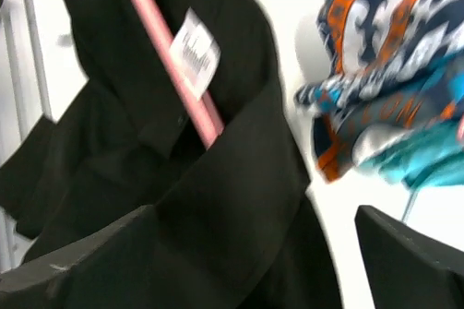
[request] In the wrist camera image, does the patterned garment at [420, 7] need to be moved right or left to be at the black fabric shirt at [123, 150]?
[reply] left
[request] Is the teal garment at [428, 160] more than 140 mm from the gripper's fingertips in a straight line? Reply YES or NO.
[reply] YES.
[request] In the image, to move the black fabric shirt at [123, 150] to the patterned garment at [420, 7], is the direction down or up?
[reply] up
